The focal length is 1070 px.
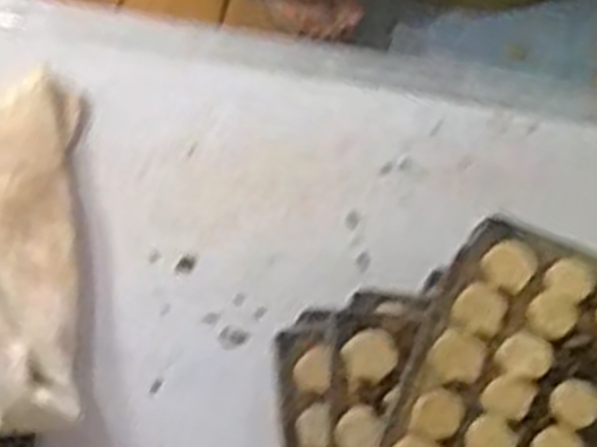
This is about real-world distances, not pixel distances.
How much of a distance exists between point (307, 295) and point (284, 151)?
129 mm

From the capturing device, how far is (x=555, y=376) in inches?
27.90

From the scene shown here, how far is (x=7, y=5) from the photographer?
0.906m

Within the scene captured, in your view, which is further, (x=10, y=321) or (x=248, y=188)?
(x=248, y=188)

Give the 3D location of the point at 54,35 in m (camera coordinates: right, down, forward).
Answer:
(-0.203, -0.156, 0.888)

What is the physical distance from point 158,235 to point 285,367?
14.1cm

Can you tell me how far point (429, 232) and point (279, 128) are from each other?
150 mm

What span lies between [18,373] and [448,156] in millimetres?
373

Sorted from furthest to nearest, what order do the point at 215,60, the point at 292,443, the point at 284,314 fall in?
1. the point at 215,60
2. the point at 284,314
3. the point at 292,443

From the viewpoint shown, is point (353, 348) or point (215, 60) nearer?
point (353, 348)

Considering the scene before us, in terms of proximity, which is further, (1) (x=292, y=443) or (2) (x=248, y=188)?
(2) (x=248, y=188)

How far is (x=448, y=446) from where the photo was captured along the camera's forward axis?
0.677 m

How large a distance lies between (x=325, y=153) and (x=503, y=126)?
0.145 meters

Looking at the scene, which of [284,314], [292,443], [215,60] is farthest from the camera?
[215,60]

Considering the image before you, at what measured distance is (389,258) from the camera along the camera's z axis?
807 mm

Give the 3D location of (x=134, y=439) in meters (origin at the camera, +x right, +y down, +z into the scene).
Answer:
(-0.111, 0.146, 0.720)

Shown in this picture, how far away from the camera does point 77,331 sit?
2.415 feet

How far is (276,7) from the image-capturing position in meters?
1.680

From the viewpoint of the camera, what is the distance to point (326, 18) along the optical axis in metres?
1.714

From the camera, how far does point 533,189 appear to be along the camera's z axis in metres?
0.834

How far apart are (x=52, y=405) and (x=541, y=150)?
42.7 centimetres

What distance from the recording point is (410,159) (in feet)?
2.784

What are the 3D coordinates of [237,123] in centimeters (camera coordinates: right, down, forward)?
(-5.0, -8.1, 86.5)
